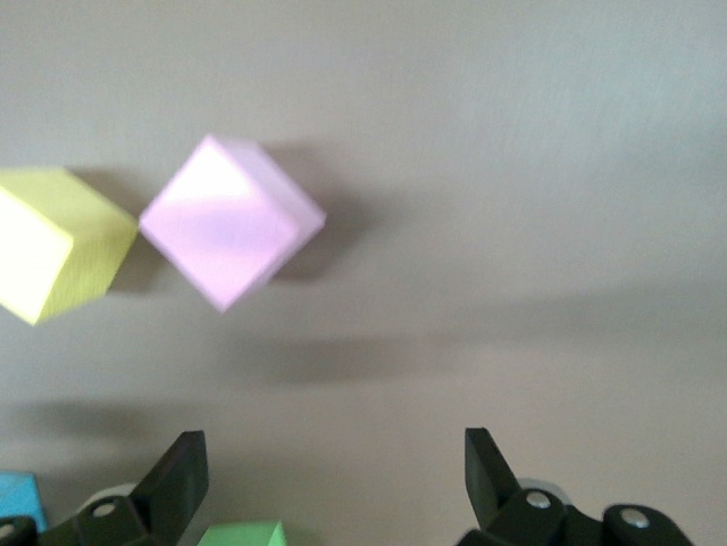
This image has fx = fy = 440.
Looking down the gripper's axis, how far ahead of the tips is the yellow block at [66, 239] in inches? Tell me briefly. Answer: I'd say 3.0 inches.
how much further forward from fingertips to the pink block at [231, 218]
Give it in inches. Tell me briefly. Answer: 2.4 inches from the fingertips.
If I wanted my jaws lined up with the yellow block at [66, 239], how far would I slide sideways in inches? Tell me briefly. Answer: It's 5.8 inches to the left.
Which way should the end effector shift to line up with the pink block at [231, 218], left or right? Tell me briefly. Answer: left
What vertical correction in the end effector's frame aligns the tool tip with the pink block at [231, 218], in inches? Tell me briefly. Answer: Move the gripper 3.2 inches up.
